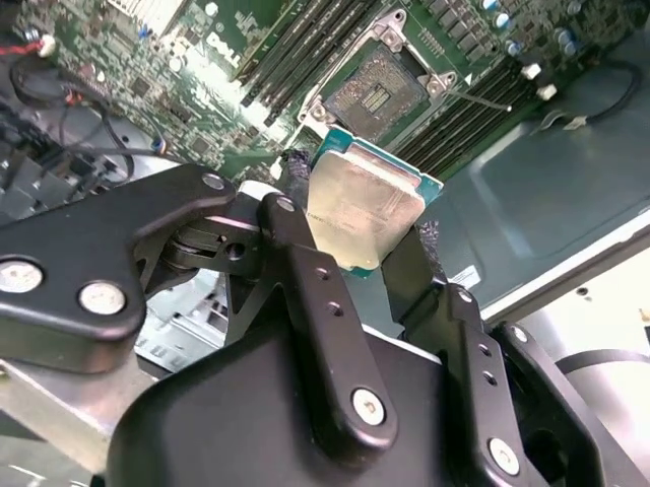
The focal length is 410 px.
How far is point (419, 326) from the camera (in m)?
0.12
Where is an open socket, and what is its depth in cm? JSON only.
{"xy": [382, 87], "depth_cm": 28.7}
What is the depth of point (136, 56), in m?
0.28
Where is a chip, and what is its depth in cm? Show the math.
Position in the image: (361, 209)
Endpoints: (308, 178), (406, 233)
Size in pixels = sqrt((406 - 308)**2 + (233 - 178)**2) = 112 px
Real size ~ 4.2 cm
Depth = focal length * real size / size in pixels = 410 * 4.2 / 112 = 15.4 cm
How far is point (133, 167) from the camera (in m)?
0.32
